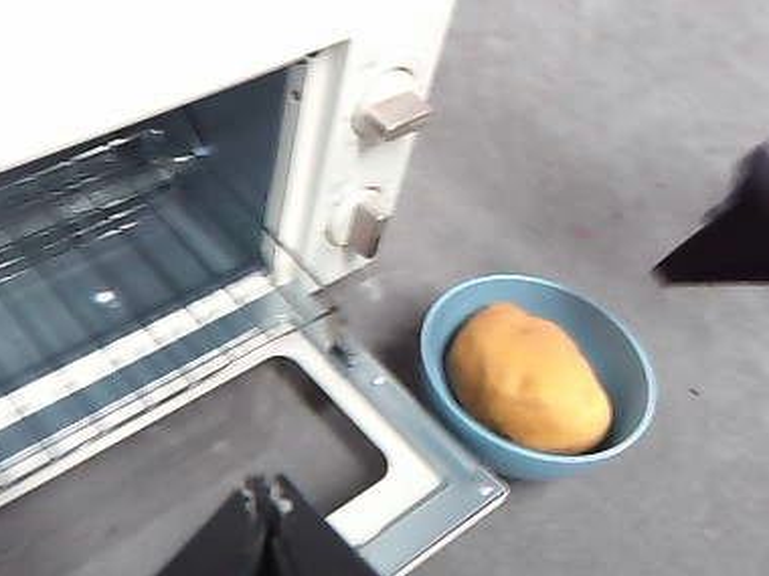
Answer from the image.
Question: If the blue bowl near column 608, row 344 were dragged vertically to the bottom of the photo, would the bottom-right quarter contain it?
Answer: yes

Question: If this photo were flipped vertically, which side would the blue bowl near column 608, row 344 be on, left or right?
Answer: right

